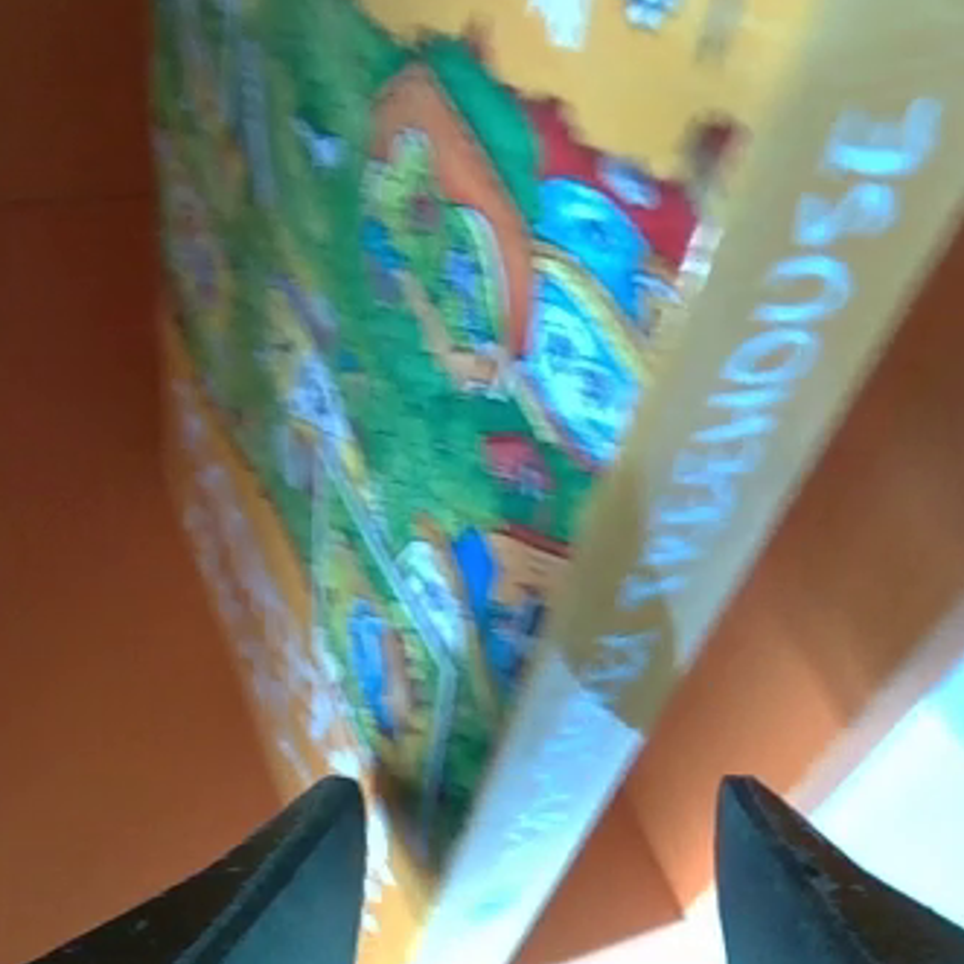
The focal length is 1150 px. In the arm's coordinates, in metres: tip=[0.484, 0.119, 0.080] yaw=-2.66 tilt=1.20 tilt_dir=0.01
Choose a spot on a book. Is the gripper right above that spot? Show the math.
Book: at (479, 374)
Spot straight below the gripper: (539, 799)
Gap right in the picture ≈ 0.012 m (measured parallel to the ground, though from here the point appears left of the landing spot)
Gap up in the picture ≈ 0.059 m
Picture right, in the arm's axes = (cos(yaw), sin(yaw)) = (cos(-2.66), sin(-2.66)) = (-0.886, -0.463)
Picture up, in the arm's axes = (-sin(yaw), cos(yaw)) = (0.463, -0.886)
Move = gap right × picture right + gap up × picture up = 0.012 × (-0.886, -0.463) + 0.059 × (0.463, -0.886) = (0.017, -0.058) m
Target = tip + move = (0.484, 0.119) + (0.017, -0.058) = (0.501, 0.061) m
Distance to move = √(0.017² + (-0.058)²) = 0.060 m
Lined up (within 0.02 m)? 0.060 ≥ 0.02, so no
